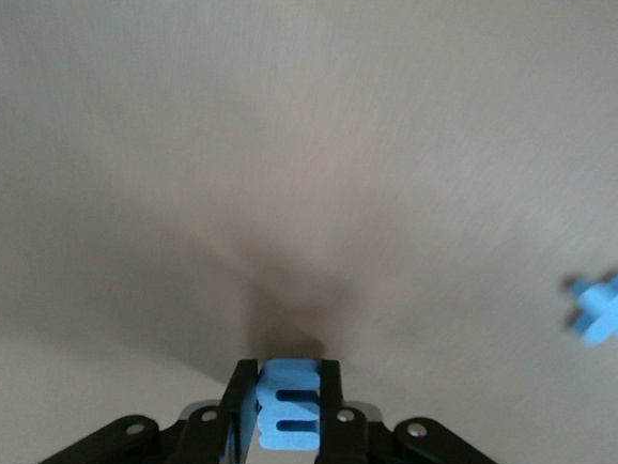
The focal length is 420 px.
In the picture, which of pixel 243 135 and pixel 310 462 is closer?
pixel 243 135

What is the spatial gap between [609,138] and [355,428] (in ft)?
0.413

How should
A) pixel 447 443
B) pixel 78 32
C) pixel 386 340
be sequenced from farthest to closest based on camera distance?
pixel 386 340 → pixel 78 32 → pixel 447 443

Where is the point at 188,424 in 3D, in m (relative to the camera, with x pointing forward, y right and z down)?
(0.113, -0.033, 0.053)

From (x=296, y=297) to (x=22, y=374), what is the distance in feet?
0.376

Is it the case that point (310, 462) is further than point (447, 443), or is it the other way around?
point (310, 462)

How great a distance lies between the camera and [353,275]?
5.98 inches

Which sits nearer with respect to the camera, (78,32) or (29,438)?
(78,32)

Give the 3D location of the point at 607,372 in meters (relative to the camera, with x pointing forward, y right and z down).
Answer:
(0.162, 0.120, 0.057)

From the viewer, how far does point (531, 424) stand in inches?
6.65

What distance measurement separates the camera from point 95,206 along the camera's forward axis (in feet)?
0.477

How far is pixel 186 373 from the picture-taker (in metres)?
0.163

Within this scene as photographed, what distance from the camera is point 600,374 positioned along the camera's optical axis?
16.3 cm

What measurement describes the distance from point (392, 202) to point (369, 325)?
1.89 inches

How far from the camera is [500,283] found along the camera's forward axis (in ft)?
0.500

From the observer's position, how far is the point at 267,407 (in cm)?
14.7

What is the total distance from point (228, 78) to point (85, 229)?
2.90 inches

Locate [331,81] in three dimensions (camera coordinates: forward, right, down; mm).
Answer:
(134, 7, -48)

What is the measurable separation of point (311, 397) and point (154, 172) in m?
0.097

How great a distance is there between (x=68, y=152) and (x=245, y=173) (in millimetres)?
60

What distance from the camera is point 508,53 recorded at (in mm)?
132

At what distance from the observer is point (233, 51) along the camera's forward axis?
13.2cm

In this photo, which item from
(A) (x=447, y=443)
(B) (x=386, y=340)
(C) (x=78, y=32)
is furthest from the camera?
(B) (x=386, y=340)
